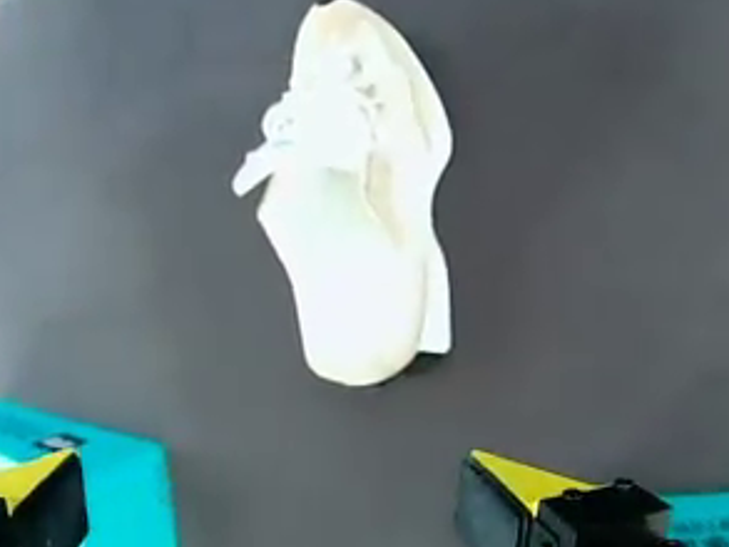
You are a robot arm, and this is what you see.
The surface at x=464, y=272 is how far from the camera in inches? Tell me briefly.
The surface at x=464, y=272 lies at roughly 15.8 inches from the camera.
The surface at x=561, y=227 is how far from the camera in inches? Tell me briefly.
The surface at x=561, y=227 lies at roughly 14.6 inches from the camera.
The surface at x=548, y=468 is how far from the camera in inches? Tell me briefly.
The surface at x=548, y=468 lies at roughly 15.0 inches from the camera.
The surface at x=409, y=262 is how far from the camera in inches? Tell me briefly.
The surface at x=409, y=262 lies at roughly 13.0 inches from the camera.
The surface at x=210, y=133 is how far from the camera in inches? Tell me briefly.
The surface at x=210, y=133 lies at roughly 18.8 inches from the camera.
The surface at x=3, y=535 is how far from the camera in inches? Tell me briefly.
The surface at x=3, y=535 lies at roughly 2.4 inches from the camera.
Does the surface at x=633, y=222 lie beyond 10 inches of the camera? (yes/no)
Yes
